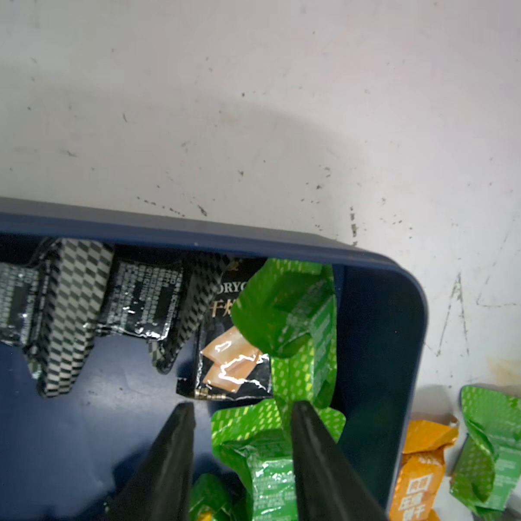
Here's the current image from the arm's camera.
Moving the center of a region of interest from the green packet near column 505, row 420 over to the black packet near column 256, row 389, is the horizontal move to the left or right?
=> left
Which way should the gripper move sideways to back away from the green packet near column 505, row 420, right or left, from the camera's view?
=> left
